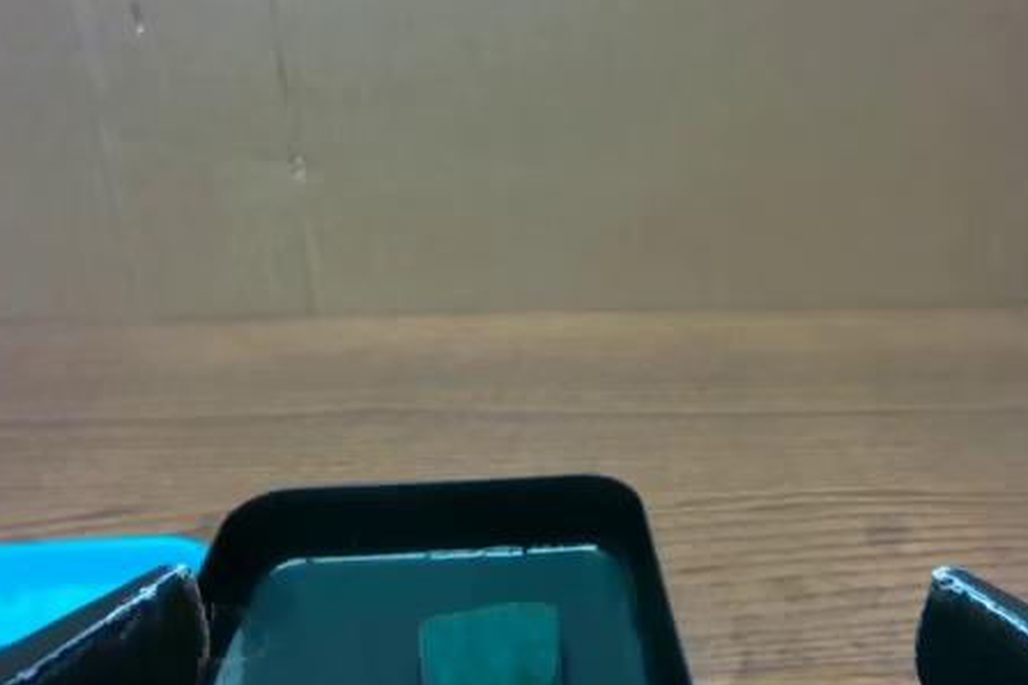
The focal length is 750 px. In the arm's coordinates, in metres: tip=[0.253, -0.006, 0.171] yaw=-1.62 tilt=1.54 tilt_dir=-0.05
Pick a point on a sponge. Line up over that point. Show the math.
Sponge: at (495, 670)
Going straight down, the gripper lands: below the image
Error right in the image ≈ -0.023 m
Error up in the image ≈ 0.118 m
Image right, in the arm's axes = (cos(yaw), sin(yaw)) = (cos(-1.62), sin(-1.62)) = (-0.049, -0.999)
Image up, in the arm's axes = (-sin(yaw), cos(yaw)) = (0.999, -0.049)
Move = error right * image right + error up * image up = -0.023 * (-0.049, -0.999) + 0.118 * (0.999, -0.049) = (0.119, 0.017) m
Goal = tip + move = (0.253, -0.006) + (0.119, 0.017) = (0.372, 0.011) m
Distance to move = sqrt(0.119^2 + 0.017^2) = 0.120 m
Lined up to begin with (within 0.02 m)? 0.120 >= 0.02, so no
